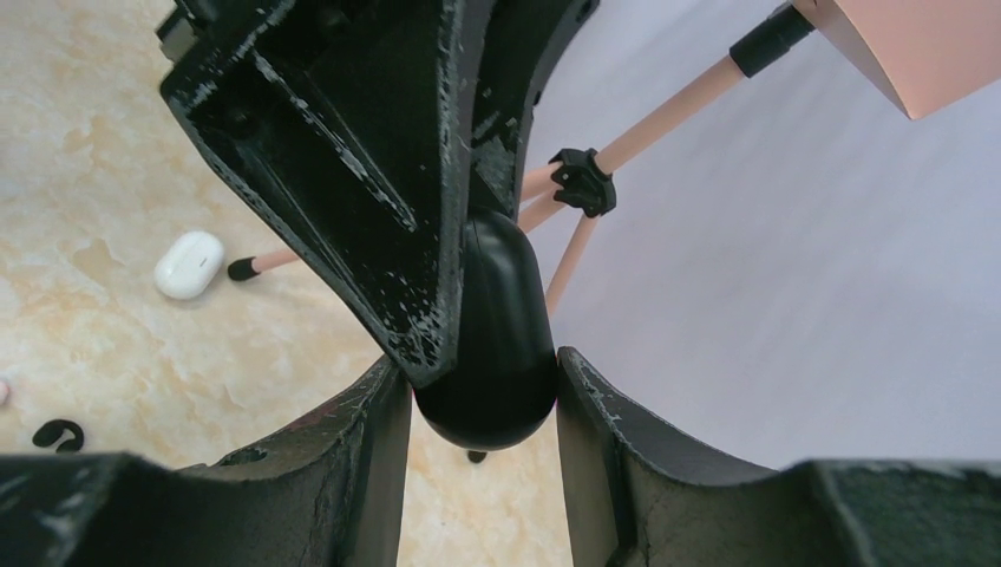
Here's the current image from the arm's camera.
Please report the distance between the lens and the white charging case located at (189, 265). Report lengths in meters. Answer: 0.42m
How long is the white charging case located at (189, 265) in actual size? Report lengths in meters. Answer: 0.06m
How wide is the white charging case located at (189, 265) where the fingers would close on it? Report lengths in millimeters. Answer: 40mm
